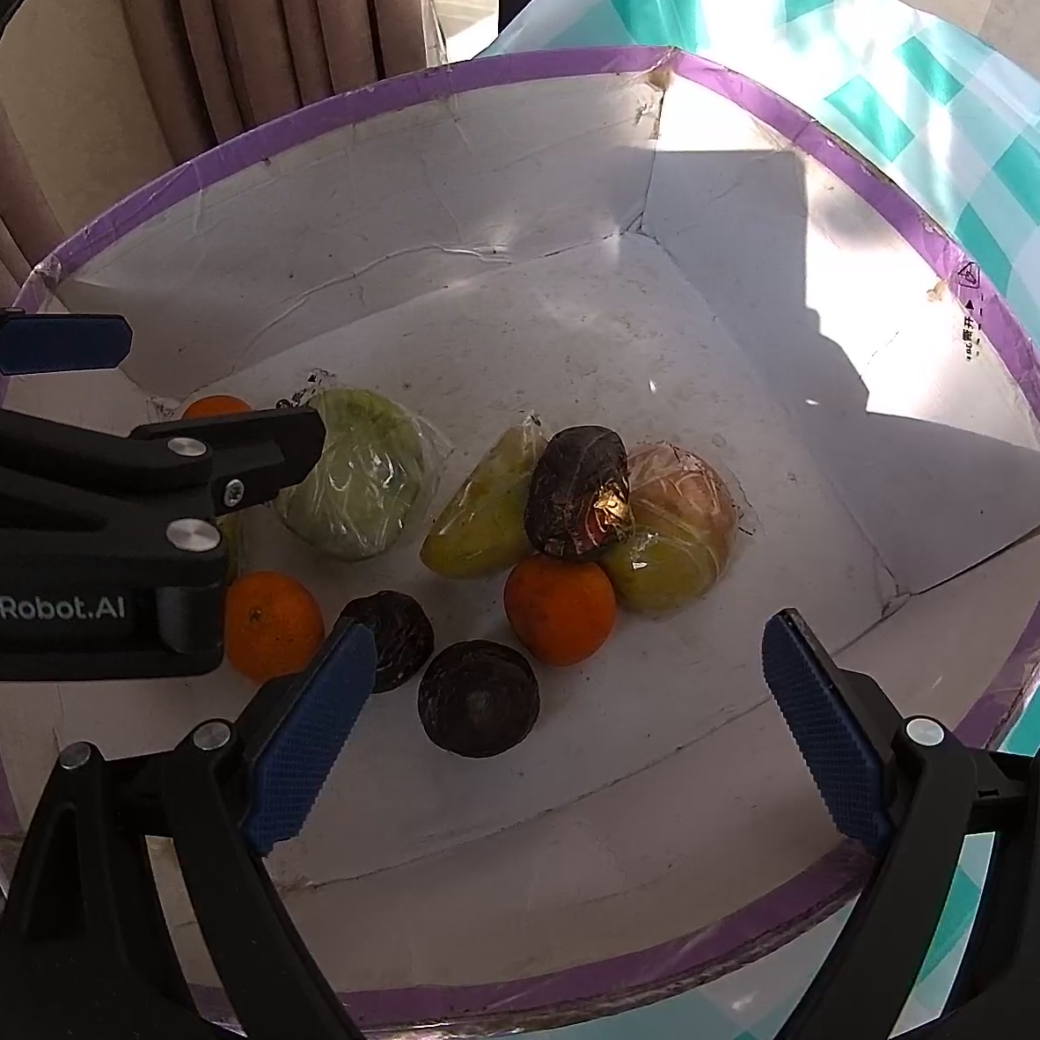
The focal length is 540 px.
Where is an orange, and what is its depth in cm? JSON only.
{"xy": [560, 604], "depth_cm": 16.4}
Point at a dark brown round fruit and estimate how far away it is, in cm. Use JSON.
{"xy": [394, 617], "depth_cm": 16.8}
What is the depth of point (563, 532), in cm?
15.4
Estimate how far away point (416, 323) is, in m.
0.254
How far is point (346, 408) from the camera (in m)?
0.178
